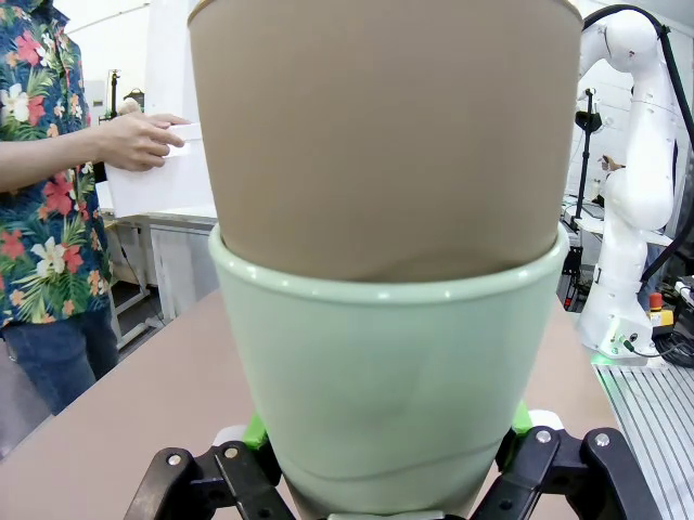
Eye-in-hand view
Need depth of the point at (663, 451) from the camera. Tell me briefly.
Estimated at 444 mm.
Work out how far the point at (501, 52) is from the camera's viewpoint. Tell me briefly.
It's 47 mm away.
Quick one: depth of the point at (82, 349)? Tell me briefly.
The point at (82, 349) sits about 617 mm away.
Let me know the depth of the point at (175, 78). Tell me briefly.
Maybe 1683 mm.
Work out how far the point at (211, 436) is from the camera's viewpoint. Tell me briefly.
Somewhere near 339 mm.
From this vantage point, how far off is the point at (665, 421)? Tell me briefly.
Looks like 509 mm.
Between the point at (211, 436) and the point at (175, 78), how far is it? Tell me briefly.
It comes to 1888 mm.
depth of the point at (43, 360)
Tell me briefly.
I'd say 534 mm.
